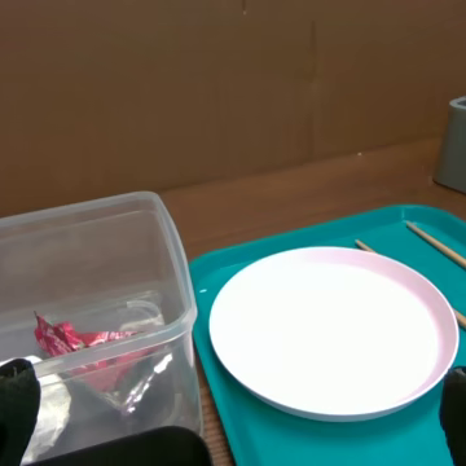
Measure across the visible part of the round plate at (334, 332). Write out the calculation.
True size ≈ 18.1 cm
Edge pixels: (210, 333), (457, 333)
Apparent size = 457 - 210 = 247 px
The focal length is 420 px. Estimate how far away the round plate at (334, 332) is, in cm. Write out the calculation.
Depth = focal length * true size / apparent size = 420 * 18.1 / 247 = 30.8 cm
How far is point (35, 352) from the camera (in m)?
0.345
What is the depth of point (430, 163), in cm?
62.2
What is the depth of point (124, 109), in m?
0.546
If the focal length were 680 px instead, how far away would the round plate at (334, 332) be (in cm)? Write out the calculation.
Depth = focal length * true size / apparent size = 680 * 18.1 / 247 = 49.8 cm
